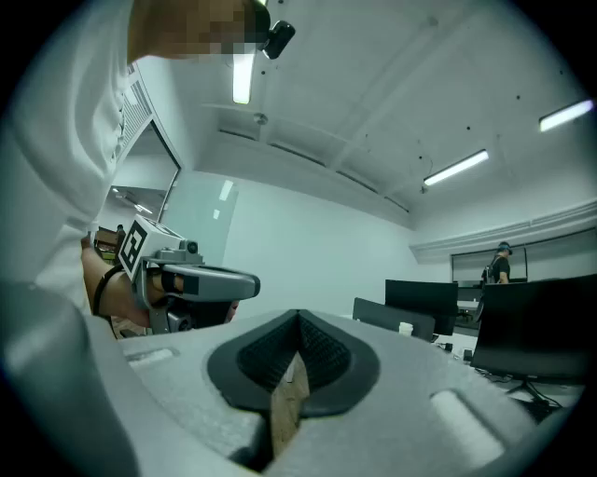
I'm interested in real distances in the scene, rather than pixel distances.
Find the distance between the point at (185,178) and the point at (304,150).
I get 2.37 m.
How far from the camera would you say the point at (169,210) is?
Around 1.66 m.
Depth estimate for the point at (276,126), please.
That's 2.24 m.
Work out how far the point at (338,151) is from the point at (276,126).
Roughly 1.28 m in a straight line.
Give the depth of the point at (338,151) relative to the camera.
It's about 2.46 m away.
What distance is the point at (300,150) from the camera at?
Around 2.75 m.
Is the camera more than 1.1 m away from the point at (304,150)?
yes
